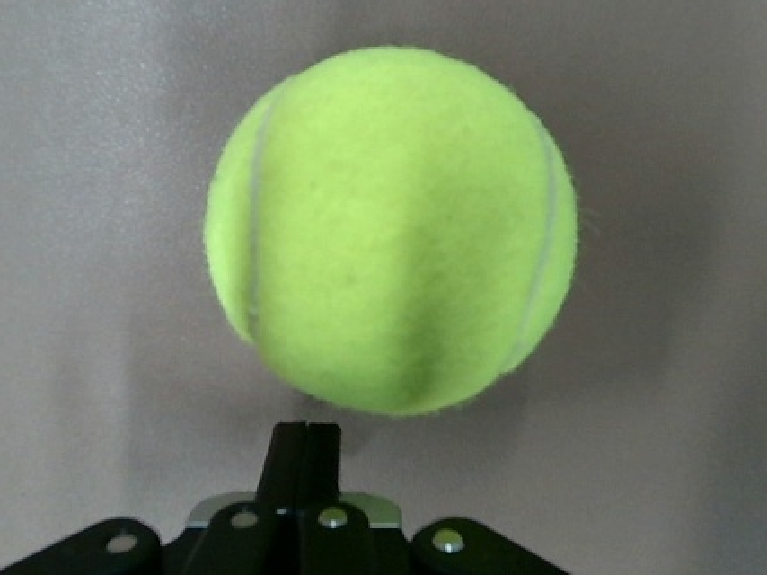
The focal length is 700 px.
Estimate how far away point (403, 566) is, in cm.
11.1
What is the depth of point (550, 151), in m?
0.117
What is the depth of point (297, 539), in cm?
11.3
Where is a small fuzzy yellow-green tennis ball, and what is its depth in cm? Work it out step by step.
Location: (392, 227)
Endpoints: (260, 99), (521, 361)
Size in pixels = √((521 − 260)² + (361 − 99)²) = 370 px
True size ≈ 6.3 cm
Distance from the camera = focal length × true size / size in pixels = 700 × 6.3 / 370 = 11.9 cm
